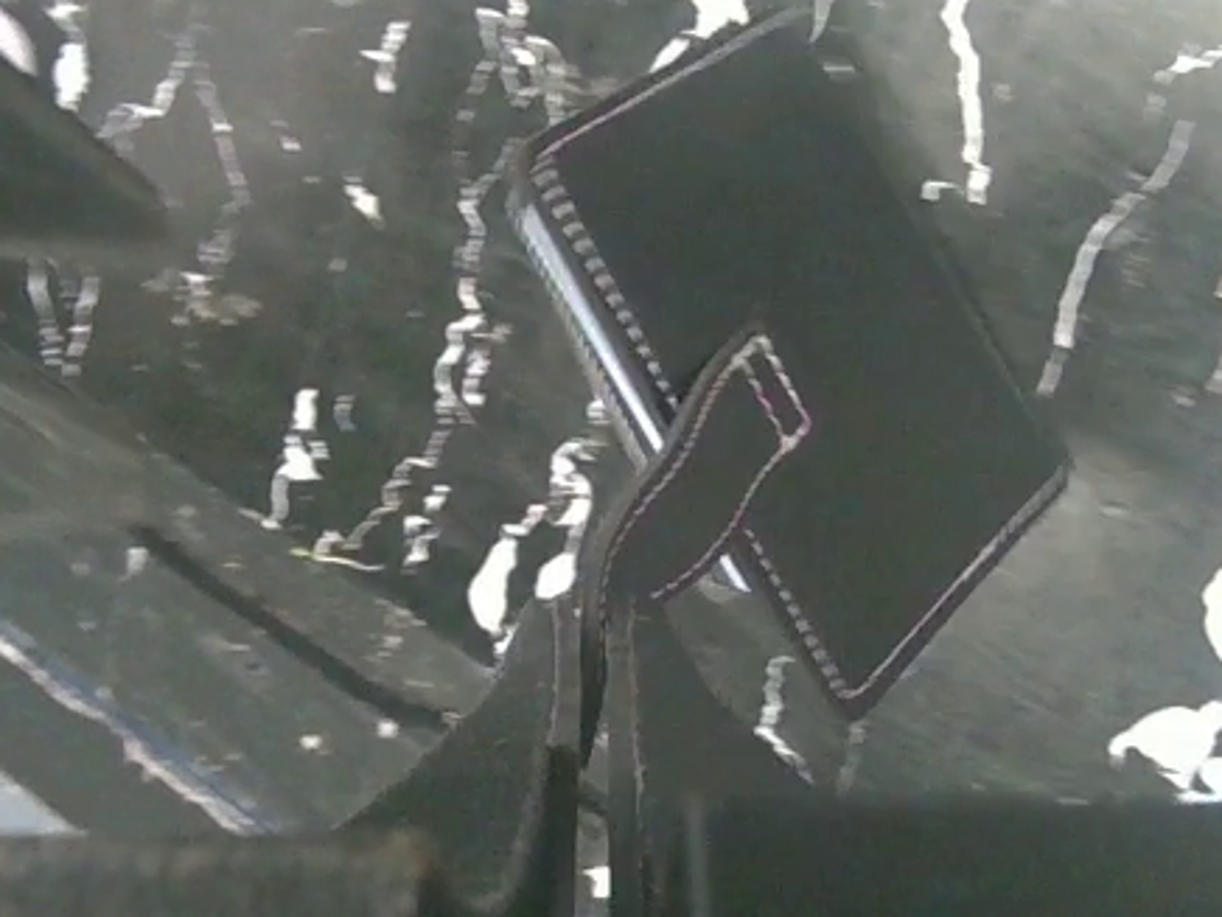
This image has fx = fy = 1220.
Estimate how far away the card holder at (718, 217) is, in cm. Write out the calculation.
Real size ≈ 9.9 cm
Edge pixels: (645, 82), (940, 624)
Apparent size = √((940 - 645)² + (624 - 82)²) = 617 px
Depth = focal length × real size / apparent size = 1220 × 9.9 / 617 = 19.6 cm
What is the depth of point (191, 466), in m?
0.338
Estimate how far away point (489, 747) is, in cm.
9.4
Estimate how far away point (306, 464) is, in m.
0.319
